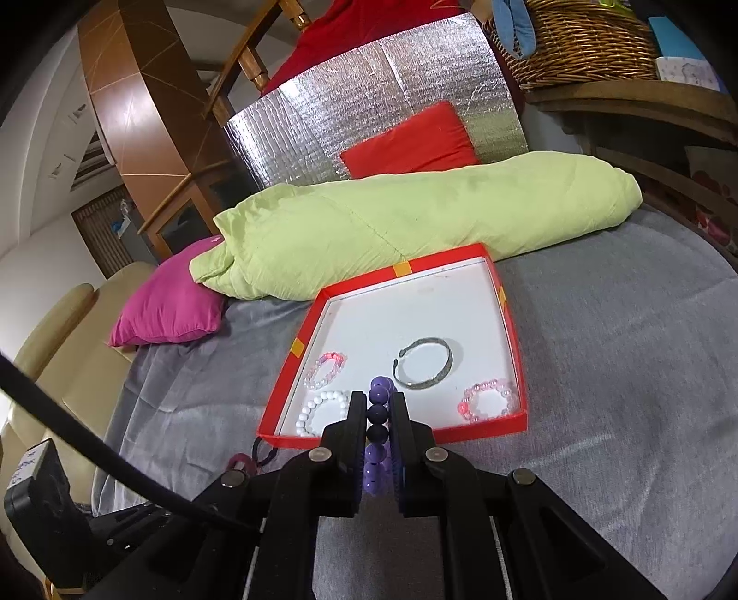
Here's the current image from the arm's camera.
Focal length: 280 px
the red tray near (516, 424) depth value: 17.8cm
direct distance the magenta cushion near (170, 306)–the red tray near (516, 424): 71.4cm
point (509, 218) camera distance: 32.9cm
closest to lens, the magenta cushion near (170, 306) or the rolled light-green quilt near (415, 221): the rolled light-green quilt
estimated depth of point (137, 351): 60.9cm
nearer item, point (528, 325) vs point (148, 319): point (528, 325)
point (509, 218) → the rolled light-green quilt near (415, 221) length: 13.3cm
